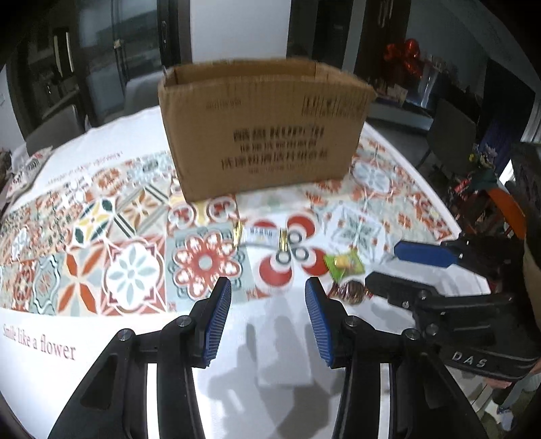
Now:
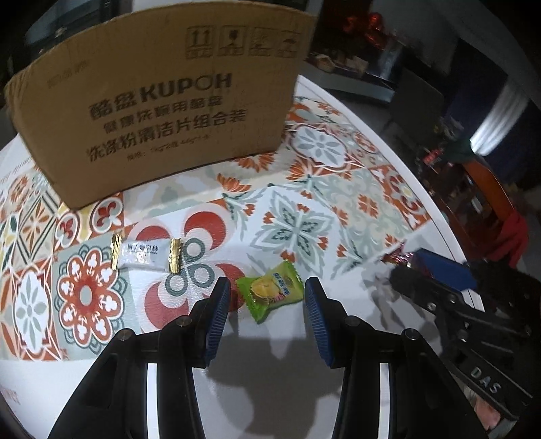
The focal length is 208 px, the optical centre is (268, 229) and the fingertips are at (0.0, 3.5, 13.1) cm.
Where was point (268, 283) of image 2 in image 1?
[344, 259]
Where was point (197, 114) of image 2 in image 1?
[300, 150]
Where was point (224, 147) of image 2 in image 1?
[311, 173]
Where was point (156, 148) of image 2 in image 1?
[269, 168]
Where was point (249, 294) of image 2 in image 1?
[332, 265]
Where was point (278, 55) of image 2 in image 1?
[352, 117]
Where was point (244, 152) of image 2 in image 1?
[322, 178]
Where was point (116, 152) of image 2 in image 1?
[242, 166]
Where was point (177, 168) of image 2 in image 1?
[278, 183]
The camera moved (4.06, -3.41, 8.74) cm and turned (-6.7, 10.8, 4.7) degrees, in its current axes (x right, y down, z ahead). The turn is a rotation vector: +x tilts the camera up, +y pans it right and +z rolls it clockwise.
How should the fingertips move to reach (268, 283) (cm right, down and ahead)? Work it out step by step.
Same point in image 1: (344, 259)
Lens distortion: small
Corrected for the turn = (344, 259) rotated by (6.7, -10.8, -4.7) degrees = (303, 229)
Shift in y = 229 - 283 = -54 px
Pixels from centre = 229 - 229 = 0 px
Depth = (focal length × move down - pixels from centre × move ahead) / shift = (208 × (-3.41) - 0 × 8.74) / (-54) = (-709.28 - 0) / (-54) = -709.28 / (-54) = 13.1 cm
Right of the camera = (x - centre x) × depth / focal length = (268 - 268) × 13.1 / 208 = 0.0 cm
Down from the camera = (y - centre y) × depth / focal length = (283 - 229) × 13.1 / 208 = 3.4 cm
From the fingertips = (right, down, depth) - fingertips = (0.0, 3.4, 13.1) - (0.0, 3.5, 13.1) = (0.0, -0.1, 0.0) cm
Would closing now pinch that exact spot? yes
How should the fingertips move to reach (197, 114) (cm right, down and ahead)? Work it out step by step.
Same point in image 1: (300, 150)
Lens distortion: too large to triangulate
Depth ≈ 13.5 cm
Right of the camera ≈ -5.3 cm
Down from the camera ≈ -8.8 cm
From the fingertips = (right, down, depth) - fingertips = (-5.3, -8.8, 13.5) - (0.0, 3.5, 13.1) = (-5.3, -12.3, 0.4) cm
Would closing now pinch that exact spot? no
